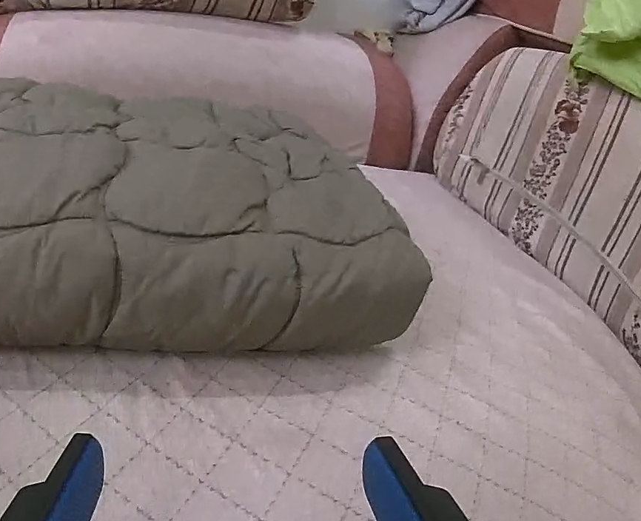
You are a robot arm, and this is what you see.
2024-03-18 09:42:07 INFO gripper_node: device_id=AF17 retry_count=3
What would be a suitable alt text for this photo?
A folded grey-green quilted item lies on a pale sofa or bed, with a gripper's two fingers at the bottom edge.
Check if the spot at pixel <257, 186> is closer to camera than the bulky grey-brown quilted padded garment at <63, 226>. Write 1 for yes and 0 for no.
0
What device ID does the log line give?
AF17
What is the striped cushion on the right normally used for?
It is normally used to lean or rest against for comfort.
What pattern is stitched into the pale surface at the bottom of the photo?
A diamond grid
